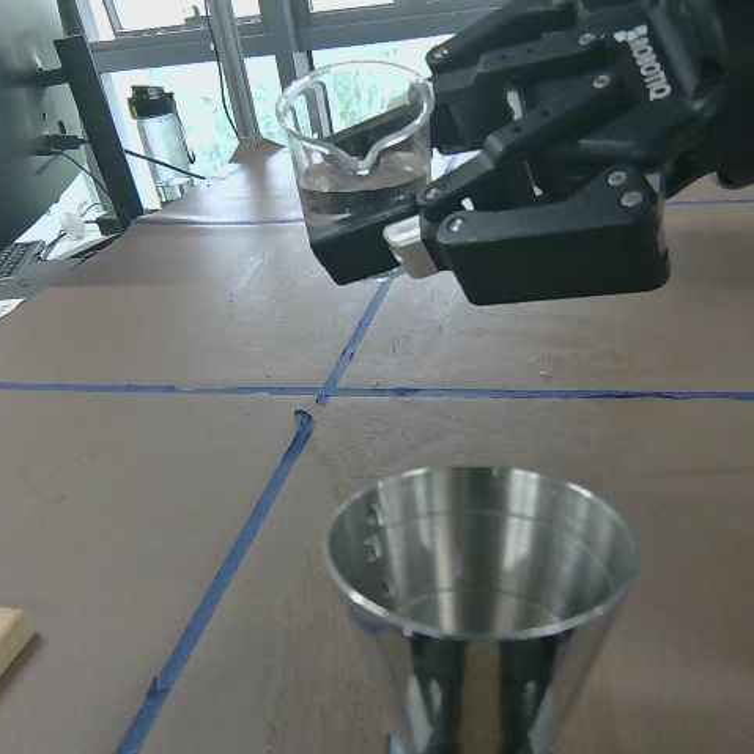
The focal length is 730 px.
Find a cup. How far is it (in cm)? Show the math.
Pixel: (336, 125)
Endpoints: (343, 63), (382, 204)
Apparent size = √((382 − 343)² + (204 − 63)²) = 146 px
True size ≈ 4.4 cm
Depth = focal length × true size ÷ apparent size = 730 × 4.4 ÷ 146 = 22.0 cm
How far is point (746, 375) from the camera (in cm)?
51.7
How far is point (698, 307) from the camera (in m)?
0.612
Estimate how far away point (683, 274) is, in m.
0.669
